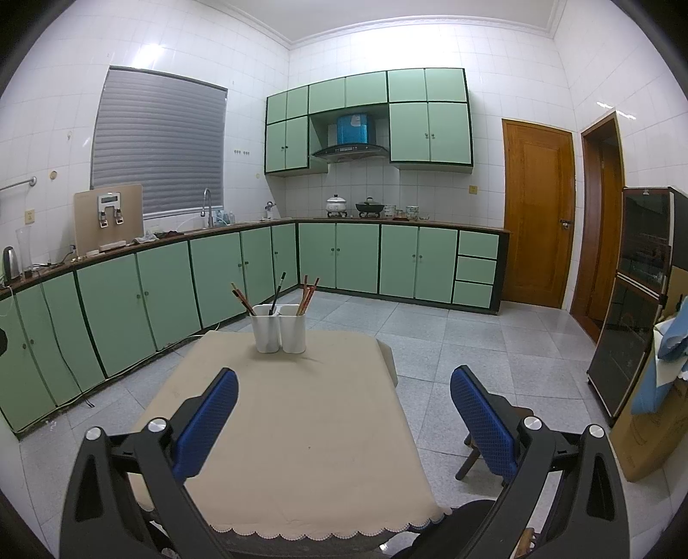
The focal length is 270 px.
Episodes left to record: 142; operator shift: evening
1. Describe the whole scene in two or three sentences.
A kitchen with white tiled walls has green cabinets running along two sides, with a range hood above the stove. In front is a table with a beige cover, holding white containers of sticks, and two gripper jaws with blue pads reach in from the bottom. Wooden doors and a dark cabinet are on the right.
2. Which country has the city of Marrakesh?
Marrakesh is in Morocco.
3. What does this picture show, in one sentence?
It shows a tiled kitchen with green cupboards, seen over a covered table with a pair of gripper jaws in the foreground.
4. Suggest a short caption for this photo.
Gripper jaws in a green-cabinet kitchen
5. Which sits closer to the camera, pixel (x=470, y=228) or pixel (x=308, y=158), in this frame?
pixel (x=470, y=228)
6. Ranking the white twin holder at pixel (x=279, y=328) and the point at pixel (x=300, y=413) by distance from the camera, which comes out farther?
the white twin holder
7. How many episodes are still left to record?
142 episodes
